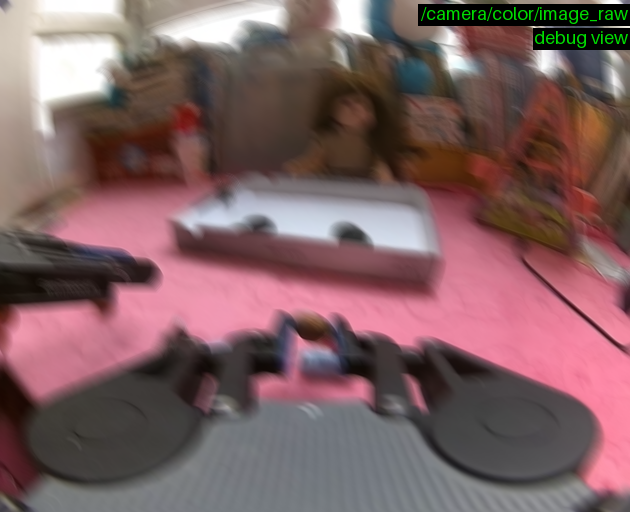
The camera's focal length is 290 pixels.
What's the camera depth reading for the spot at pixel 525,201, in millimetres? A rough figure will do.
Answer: 350 mm
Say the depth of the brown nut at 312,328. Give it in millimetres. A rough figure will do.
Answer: 139 mm
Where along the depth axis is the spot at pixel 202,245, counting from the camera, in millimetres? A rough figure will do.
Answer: 323 mm
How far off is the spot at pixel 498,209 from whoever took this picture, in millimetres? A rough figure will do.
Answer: 381 mm
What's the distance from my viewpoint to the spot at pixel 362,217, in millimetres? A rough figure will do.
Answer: 418 mm
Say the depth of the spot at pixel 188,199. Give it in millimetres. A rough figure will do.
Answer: 521 mm
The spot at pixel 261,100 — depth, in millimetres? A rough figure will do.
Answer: 585 mm
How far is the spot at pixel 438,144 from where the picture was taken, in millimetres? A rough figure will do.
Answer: 539 mm
